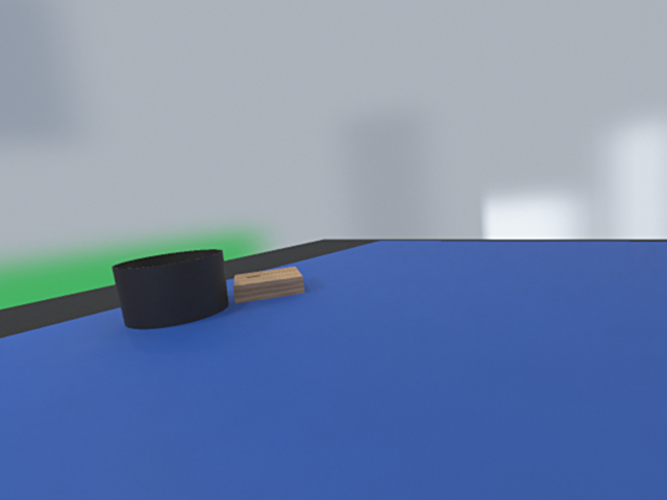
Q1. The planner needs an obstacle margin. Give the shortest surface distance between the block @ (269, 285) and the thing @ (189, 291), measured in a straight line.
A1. Approximately 0.008 meters

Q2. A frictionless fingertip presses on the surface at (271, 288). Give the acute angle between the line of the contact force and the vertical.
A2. Approximately 90°

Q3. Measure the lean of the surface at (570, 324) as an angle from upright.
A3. Approximately 90°

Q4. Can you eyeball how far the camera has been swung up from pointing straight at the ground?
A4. Approximately 82°

